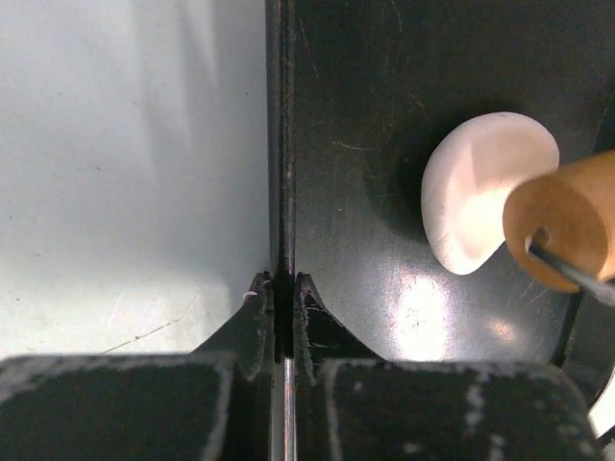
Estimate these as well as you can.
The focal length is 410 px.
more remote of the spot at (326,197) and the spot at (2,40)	The spot at (326,197).
